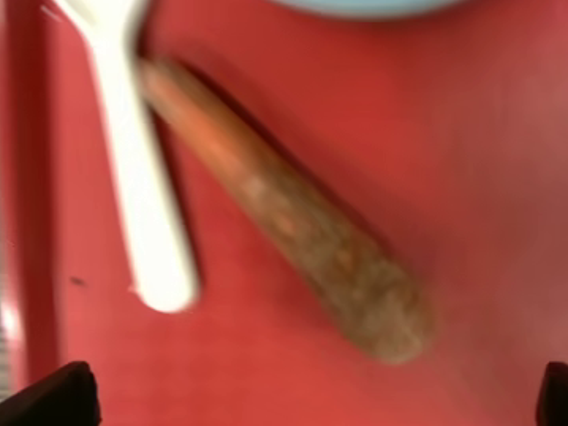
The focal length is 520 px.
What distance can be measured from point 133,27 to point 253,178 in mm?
63

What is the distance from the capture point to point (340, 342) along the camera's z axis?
9.27 inches

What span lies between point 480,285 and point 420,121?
0.087 meters

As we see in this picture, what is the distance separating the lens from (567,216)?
23.0 cm

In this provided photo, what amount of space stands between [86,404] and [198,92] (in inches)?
4.28

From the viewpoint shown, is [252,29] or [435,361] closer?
[252,29]

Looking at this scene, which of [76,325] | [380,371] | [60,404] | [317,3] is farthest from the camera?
[380,371]

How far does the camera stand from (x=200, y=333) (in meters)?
0.223

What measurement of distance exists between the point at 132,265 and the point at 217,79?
8.0cm

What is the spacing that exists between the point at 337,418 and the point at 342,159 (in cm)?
13.1

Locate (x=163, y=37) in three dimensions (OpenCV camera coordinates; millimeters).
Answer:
(-41, -61, 180)

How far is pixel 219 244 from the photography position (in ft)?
0.689

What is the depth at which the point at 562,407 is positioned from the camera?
0.083 meters

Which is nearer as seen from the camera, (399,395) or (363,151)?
(363,151)

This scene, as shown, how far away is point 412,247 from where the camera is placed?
22.3 centimetres

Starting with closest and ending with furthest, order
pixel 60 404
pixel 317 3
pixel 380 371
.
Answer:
1. pixel 60 404
2. pixel 317 3
3. pixel 380 371

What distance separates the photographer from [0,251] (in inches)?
7.94

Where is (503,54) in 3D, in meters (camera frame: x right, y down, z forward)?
(0.088, -0.064, 0.199)

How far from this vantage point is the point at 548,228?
0.757ft

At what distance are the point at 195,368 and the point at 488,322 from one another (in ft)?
0.459

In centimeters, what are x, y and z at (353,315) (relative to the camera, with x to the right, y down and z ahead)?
(2.6, 3.9, 19.2)

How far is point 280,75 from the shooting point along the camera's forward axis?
0.190 meters
